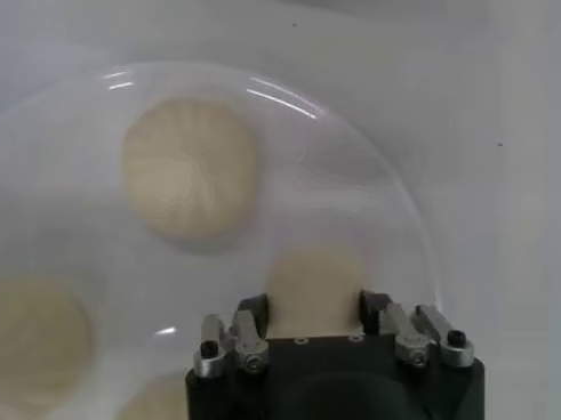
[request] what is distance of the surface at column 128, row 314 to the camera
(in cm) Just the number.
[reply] 23.4
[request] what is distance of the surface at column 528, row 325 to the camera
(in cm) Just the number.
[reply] 28.8
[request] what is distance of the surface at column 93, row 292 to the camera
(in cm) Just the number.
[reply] 23.1
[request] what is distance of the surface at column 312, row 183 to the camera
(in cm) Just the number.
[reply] 26.1
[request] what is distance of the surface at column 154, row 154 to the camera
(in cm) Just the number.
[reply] 23.9
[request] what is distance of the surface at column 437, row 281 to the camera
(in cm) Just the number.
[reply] 27.5
